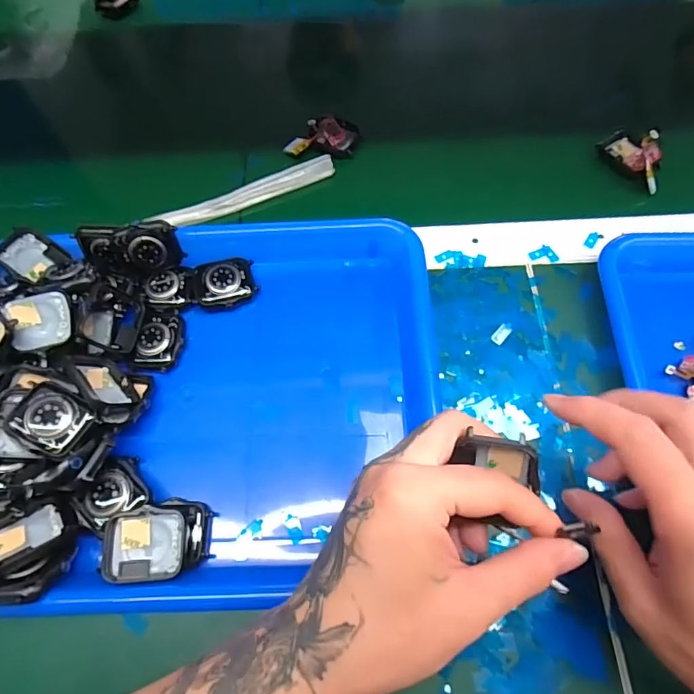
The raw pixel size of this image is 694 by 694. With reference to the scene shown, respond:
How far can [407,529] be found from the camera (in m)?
0.17

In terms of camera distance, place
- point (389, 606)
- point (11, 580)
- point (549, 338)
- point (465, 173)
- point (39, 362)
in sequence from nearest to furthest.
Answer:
point (389, 606) → point (11, 580) → point (39, 362) → point (549, 338) → point (465, 173)

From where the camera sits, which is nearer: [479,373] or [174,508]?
[174,508]

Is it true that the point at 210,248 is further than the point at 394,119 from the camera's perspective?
No

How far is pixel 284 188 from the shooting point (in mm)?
392

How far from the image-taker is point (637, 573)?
20.7 centimetres

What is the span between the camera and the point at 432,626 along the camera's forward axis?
172 millimetres

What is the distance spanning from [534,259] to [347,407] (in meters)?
0.19

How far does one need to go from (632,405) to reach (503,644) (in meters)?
0.15

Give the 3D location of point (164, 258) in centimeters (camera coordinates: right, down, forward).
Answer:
(-13.2, -6.4, 33.2)

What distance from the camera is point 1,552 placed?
0.25m

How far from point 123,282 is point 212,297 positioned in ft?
0.22

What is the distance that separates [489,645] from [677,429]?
6.00 inches

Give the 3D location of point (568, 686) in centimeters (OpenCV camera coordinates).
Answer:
(11.8, 18.1, 24.4)

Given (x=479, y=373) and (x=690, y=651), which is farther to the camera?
(x=479, y=373)

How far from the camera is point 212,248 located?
0.34 meters

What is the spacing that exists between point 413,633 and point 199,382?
21.1 centimetres

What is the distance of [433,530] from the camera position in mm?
176

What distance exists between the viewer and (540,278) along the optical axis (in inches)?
13.64

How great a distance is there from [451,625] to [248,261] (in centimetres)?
26.9

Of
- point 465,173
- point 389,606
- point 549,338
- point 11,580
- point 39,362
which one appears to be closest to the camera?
point 389,606

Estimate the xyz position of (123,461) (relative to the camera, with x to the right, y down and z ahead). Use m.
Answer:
(-0.138, 0.071, 0.284)

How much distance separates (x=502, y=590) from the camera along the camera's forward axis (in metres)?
0.18
